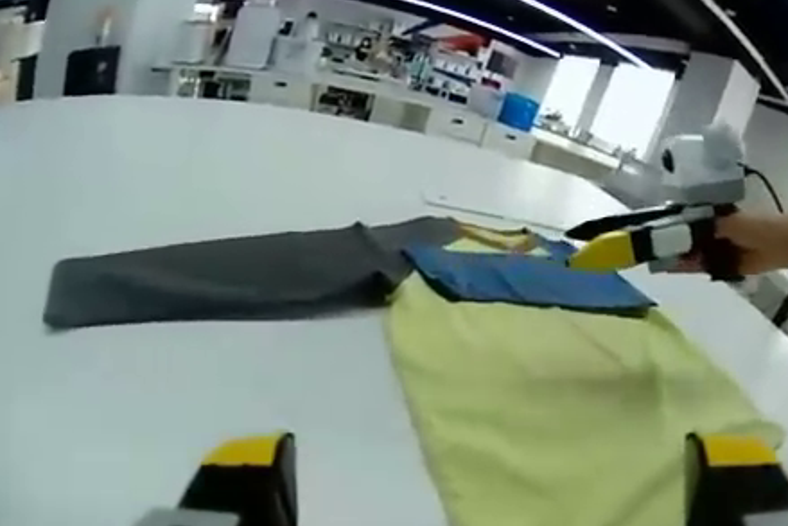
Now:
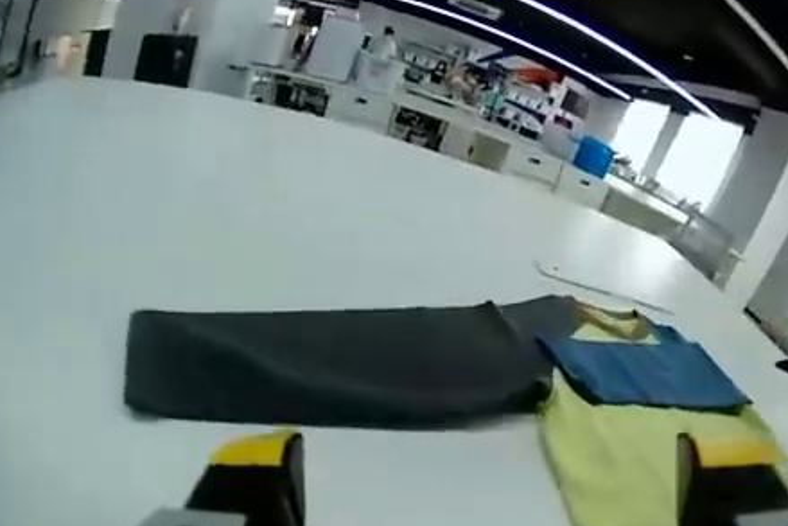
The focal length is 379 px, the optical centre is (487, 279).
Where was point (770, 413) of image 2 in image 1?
[687, 320]
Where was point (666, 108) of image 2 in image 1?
[596, 61]
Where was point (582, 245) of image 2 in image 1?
[479, 180]
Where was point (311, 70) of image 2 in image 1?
[231, 62]
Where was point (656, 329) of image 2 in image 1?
[547, 243]
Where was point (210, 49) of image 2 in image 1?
[134, 56]
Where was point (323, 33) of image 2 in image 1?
[240, 23]
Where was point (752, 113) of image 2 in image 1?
[682, 59]
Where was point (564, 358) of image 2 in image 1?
[426, 263]
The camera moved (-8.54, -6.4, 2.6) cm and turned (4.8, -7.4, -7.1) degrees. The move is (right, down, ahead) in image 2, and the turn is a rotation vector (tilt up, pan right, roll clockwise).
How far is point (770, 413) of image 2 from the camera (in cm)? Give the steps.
Same point in image 1: (687, 320)
Lens distortion: too large to triangulate
Estimated depth ≈ 43.2 cm
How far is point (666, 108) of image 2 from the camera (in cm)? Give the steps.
Same point in image 1: (596, 61)
Lens distortion: too large to triangulate
Estimated depth ≈ 561.5 cm
